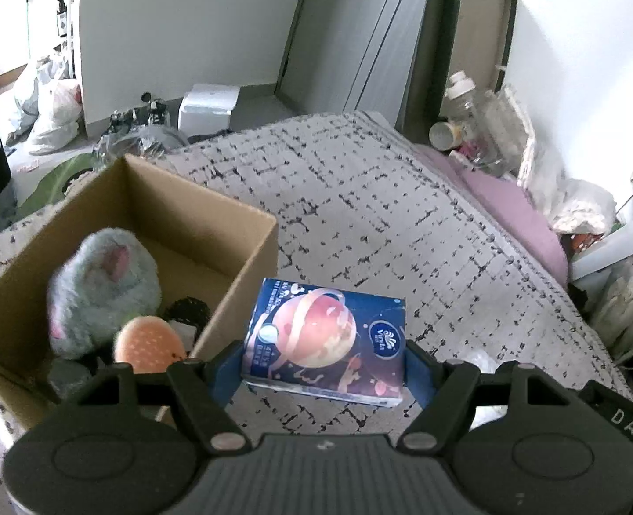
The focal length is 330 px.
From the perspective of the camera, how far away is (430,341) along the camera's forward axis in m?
0.292

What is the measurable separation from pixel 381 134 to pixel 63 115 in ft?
3.671

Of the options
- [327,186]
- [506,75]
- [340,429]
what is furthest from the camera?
[506,75]

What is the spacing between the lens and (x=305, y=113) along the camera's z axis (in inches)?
53.89

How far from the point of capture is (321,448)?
0.190 feet

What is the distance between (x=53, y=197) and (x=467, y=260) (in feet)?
3.693

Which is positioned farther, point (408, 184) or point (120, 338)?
point (408, 184)

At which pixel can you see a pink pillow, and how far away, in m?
[516, 211], 0.477 m

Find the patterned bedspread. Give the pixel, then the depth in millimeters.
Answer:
[372,202], 390 millimeters

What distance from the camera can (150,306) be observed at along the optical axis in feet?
0.673

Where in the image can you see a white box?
(207,107)

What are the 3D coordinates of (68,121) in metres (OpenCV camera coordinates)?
(-0.913, -0.508, 0.866)

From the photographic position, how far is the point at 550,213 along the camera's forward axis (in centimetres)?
51.4

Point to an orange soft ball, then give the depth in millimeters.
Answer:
[149,345], 178 millimeters

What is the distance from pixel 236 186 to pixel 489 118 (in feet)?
1.701

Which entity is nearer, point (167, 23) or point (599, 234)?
point (599, 234)

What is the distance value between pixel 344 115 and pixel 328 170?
17.2 centimetres

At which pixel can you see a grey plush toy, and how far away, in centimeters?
[103, 291], 18.4 centimeters

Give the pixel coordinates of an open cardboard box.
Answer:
(244, 256)

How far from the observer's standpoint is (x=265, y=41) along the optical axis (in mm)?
1186

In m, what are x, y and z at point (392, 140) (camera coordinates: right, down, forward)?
(0.120, -0.187, 0.493)

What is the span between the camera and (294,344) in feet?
0.417

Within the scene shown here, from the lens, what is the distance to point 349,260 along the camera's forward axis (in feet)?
1.092
